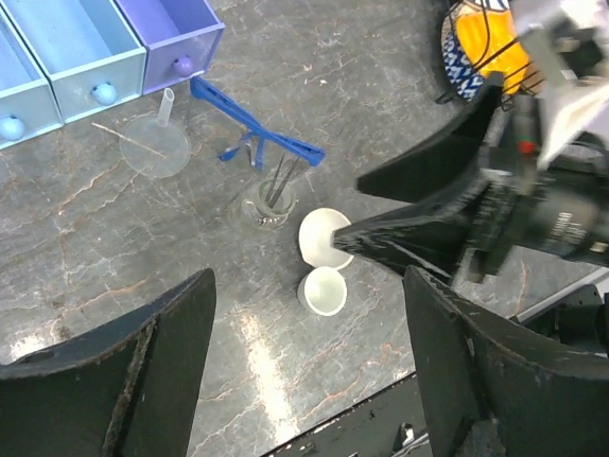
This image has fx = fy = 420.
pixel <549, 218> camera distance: 212 millimetres.
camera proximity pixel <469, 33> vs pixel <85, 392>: Pixel <85, 392>.
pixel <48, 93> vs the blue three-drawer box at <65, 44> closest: Pixel <48, 93>.
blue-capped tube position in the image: Not in the image.
